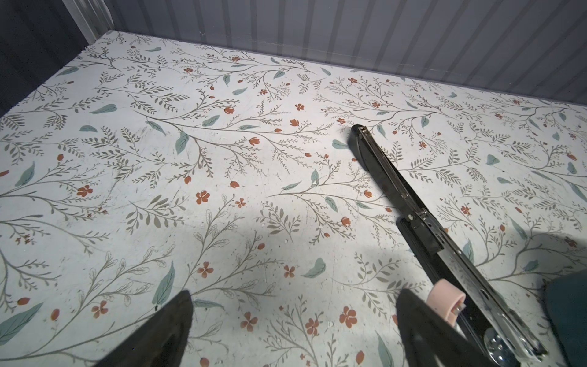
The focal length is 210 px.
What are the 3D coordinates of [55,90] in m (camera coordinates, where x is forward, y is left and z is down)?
(0.308, 0.357, -0.130)

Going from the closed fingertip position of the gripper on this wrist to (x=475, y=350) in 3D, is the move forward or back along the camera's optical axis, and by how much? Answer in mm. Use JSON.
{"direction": "back", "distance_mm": 32}

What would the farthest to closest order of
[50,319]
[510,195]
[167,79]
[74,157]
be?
[167,79] > [510,195] > [74,157] > [50,319]

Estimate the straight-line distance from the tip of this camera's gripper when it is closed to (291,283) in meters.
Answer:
0.121

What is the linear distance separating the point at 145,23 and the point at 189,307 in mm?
583

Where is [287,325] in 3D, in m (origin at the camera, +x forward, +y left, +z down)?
(0.188, 0.006, 0.121)

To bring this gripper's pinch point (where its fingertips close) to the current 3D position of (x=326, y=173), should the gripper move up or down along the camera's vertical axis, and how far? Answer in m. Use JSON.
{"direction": "up", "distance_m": 0.064}

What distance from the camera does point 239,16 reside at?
0.424m

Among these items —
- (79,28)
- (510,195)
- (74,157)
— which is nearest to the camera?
(74,157)

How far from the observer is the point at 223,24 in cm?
43.6

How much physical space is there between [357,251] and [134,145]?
30.9 centimetres

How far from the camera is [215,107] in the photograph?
33.0 centimetres

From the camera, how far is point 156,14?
16.92 inches

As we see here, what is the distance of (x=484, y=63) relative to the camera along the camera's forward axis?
1.516 ft

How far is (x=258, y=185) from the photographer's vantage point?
26.4 cm

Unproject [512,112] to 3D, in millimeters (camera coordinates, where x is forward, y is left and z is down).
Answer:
(426, -452, -137)

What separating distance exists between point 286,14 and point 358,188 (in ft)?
1.208

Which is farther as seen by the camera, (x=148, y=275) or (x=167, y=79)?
(x=167, y=79)

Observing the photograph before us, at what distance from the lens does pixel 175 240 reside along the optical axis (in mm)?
216

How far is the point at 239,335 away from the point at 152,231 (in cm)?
13.3

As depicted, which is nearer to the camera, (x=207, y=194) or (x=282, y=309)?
(x=282, y=309)

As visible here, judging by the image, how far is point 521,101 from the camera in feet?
1.490

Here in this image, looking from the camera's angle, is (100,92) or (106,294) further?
(100,92)

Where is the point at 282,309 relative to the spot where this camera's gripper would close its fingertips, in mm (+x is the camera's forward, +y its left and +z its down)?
(100, 10, 61)

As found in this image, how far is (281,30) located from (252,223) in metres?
0.404

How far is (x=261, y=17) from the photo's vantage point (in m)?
0.424
